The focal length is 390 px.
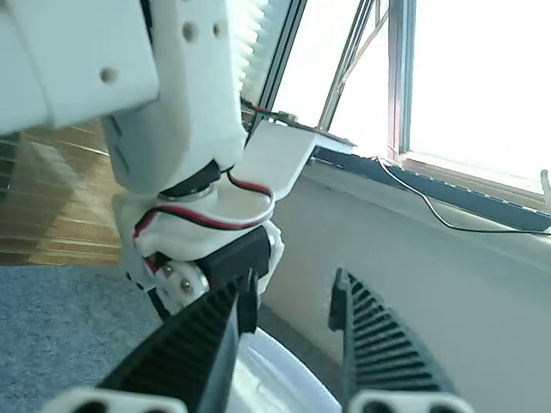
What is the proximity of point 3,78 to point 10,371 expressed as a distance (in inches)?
15.13

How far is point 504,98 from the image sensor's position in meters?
0.85

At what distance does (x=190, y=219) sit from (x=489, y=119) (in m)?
0.92

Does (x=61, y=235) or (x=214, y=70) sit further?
(x=61, y=235)

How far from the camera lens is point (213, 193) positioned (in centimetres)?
15.8

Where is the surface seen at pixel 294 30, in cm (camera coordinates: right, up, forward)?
(1.7, 35.0, 77.1)

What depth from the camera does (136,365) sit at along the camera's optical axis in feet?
0.27

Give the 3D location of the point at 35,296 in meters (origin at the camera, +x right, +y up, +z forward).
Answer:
(-0.317, -0.113, 0.493)

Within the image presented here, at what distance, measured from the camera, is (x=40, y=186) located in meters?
0.63

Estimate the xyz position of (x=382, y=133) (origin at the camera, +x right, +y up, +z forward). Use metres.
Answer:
(0.273, 0.206, 1.091)

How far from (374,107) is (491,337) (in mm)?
725

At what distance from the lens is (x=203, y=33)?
0.11 metres

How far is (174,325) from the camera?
9.7cm

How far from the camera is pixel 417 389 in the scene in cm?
7.9

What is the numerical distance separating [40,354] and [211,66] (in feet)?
1.34

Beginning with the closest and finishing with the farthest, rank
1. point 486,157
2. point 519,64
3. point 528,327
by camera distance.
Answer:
point 528,327 < point 519,64 < point 486,157

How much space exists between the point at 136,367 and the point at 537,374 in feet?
1.49

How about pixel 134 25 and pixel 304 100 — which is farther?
pixel 304 100

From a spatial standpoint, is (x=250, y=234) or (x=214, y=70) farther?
(x=250, y=234)

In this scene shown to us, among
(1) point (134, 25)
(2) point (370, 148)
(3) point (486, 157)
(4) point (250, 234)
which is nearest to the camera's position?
(1) point (134, 25)

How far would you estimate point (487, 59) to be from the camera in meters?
0.86

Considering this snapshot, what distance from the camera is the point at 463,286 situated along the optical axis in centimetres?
46.6

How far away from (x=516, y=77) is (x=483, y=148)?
0.17m
